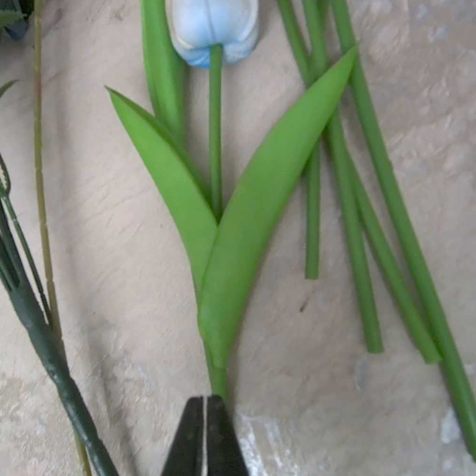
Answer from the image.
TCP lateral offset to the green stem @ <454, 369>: Right: 7.5 centimeters
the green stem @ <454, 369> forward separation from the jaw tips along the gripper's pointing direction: 0.8 centimeters
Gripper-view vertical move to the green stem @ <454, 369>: Up
